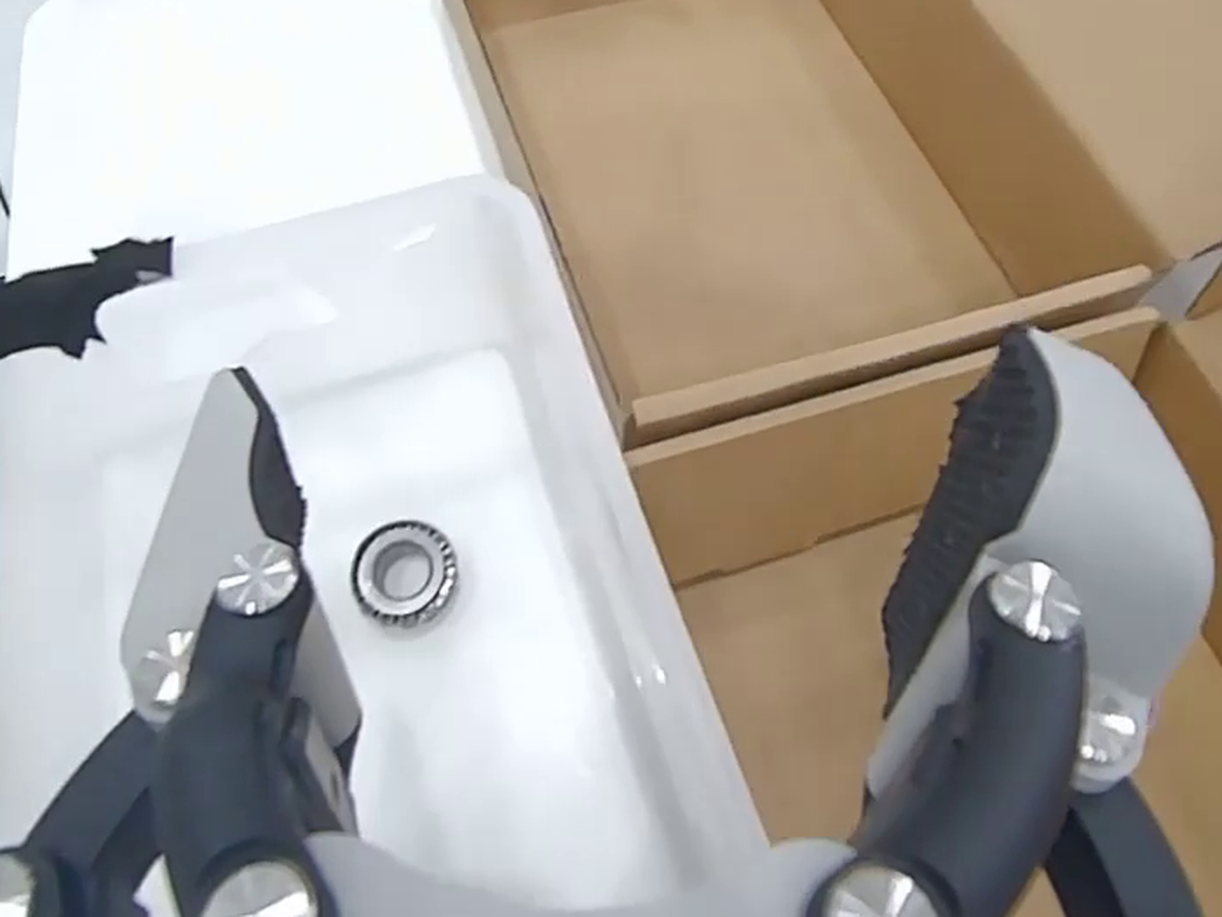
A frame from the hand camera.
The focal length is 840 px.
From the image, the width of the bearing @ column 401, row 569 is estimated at 0.038 m.
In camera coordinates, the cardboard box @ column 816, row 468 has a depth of 0.281 m.
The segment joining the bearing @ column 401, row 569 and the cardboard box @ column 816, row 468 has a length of 0.154 m.
